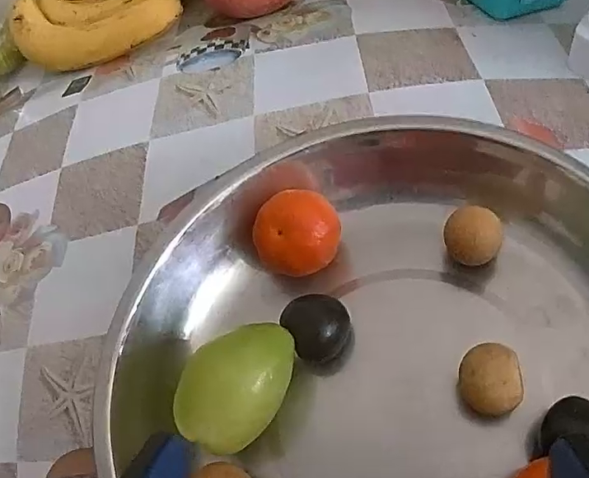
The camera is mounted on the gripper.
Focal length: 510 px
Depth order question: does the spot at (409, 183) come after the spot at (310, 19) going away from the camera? No.
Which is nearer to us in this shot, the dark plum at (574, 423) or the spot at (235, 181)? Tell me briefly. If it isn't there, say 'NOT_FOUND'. Should be the dark plum at (574, 423).
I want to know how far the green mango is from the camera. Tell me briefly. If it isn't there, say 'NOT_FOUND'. The camera is 16.8 centimeters from the green mango.
